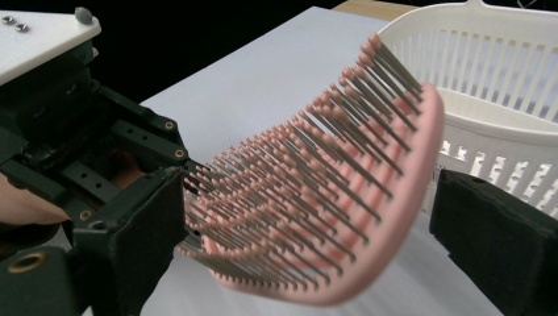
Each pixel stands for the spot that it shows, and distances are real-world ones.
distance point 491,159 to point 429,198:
6.1 centimeters
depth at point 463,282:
17.5 centimeters
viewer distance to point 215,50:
99.0 centimeters
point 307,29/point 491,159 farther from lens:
point 307,29
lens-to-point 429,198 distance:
19.1 centimeters
